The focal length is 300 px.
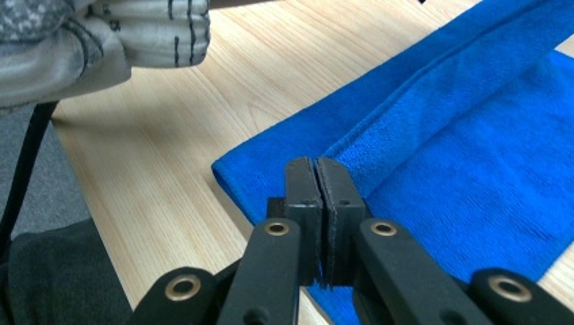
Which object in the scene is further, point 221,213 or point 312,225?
point 221,213

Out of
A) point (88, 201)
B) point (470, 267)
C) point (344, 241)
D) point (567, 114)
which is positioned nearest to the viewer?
point (344, 241)

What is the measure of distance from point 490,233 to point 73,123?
295 mm

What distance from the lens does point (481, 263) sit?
160mm

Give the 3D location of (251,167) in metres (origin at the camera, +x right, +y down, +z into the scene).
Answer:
(-0.023, 0.003, 0.190)

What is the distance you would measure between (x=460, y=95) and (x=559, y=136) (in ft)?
0.255

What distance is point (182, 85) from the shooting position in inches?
9.69

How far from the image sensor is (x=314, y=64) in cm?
25.9

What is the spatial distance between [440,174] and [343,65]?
0.405ft

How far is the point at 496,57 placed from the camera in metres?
0.210

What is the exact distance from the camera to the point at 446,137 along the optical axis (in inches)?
8.21

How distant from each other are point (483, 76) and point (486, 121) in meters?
0.033

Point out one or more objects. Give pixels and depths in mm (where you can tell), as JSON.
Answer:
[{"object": "cloth", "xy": [433, 87], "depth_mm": 199}, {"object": "patterned sleeve", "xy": [102, 34]}]

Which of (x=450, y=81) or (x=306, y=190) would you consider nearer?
(x=306, y=190)

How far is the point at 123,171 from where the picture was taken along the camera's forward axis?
0.199m

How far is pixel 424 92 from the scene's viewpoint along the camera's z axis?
19.7 centimetres

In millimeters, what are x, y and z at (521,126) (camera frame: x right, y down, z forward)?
(172, -26, 213)

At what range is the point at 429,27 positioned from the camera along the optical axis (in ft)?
0.941
